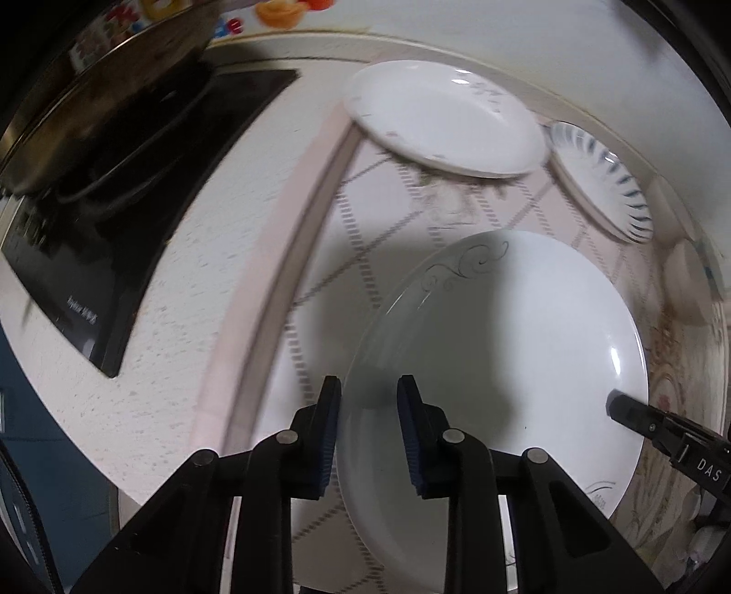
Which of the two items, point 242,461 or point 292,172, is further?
point 292,172

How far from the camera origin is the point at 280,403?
6.86 inches

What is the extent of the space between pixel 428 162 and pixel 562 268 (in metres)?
0.156

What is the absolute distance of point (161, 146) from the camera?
17.6 cm

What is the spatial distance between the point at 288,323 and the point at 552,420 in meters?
0.184

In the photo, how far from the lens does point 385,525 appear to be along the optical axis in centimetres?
9.5

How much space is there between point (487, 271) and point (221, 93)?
0.393 metres

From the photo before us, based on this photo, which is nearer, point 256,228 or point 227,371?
point 227,371

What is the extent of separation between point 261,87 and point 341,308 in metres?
0.330

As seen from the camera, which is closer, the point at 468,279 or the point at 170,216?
the point at 468,279

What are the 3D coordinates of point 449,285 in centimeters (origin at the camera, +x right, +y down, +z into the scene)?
(3.8, -1.1, 12.6)

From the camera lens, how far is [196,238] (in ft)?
0.670

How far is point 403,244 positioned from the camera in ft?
0.691

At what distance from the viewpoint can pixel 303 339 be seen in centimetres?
18.7

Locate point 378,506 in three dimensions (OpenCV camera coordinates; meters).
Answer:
(0.005, 0.083, 0.098)

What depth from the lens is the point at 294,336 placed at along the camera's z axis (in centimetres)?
18.7

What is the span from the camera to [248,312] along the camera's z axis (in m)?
0.190
